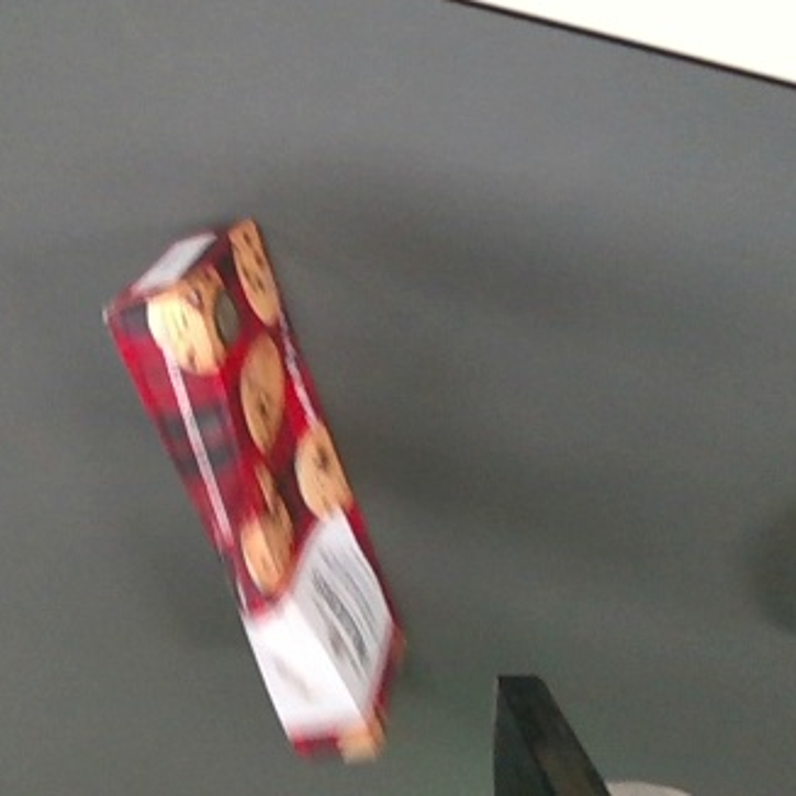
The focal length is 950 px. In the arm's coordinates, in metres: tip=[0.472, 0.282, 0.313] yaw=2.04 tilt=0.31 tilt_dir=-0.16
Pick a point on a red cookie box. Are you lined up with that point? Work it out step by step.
Red cookie box: pixel (203, 329)
Going straight down, the gripper lands at: (371, 232)
Gap right in the picture: about -0.053 m
Gap up in the picture: about -0.012 m
Picture right, in the arm's axes = (cos(yaw), sin(yaw)) = (cos(2.04), sin(2.04)) = (-0.452, 0.892)
Picture up, in the arm's axes = (-sin(yaw), cos(yaw)) = (-0.892, -0.452)
Move = gap right * picture right + gap up * picture up = -0.053 * (-0.452, 0.892) + (-0.012) * (-0.892, -0.452) = (0.035, -0.042) m
Goal = tip + move = (0.472, 0.282) + (0.035, -0.042) = (0.507, 0.240) m
Length of the move = sqrt(0.035^2 + (-0.042)^2) = 0.055 m
Lined up (within 0.02 m)? 0.055 >= 0.02, so no
